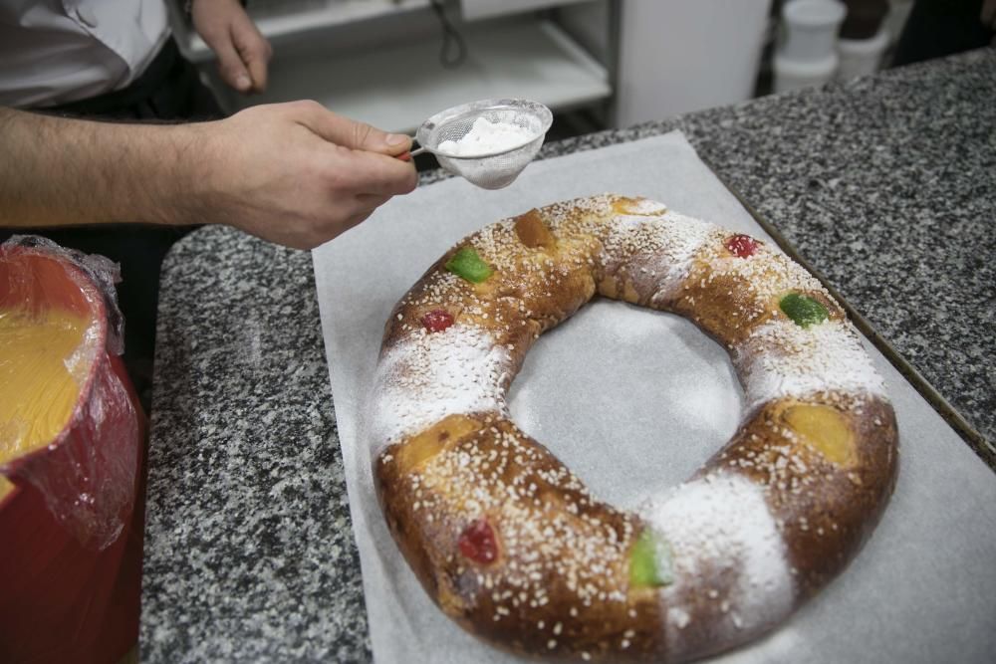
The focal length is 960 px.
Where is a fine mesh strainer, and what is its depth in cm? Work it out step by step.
Pixel: (492, 160)
Edge pixels: (411, 152), (546, 131)
Apparent span = √((546 - 411)² + (152 - 131)²) = 137 px
Physical span ≈ 8.0 cm
Distance from the camera = focal length · physical span / apparent span = 960 · 8.0 / 137 = 56.1 cm
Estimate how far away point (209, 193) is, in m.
0.51
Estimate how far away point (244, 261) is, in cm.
65.8
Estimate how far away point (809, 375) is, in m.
0.51
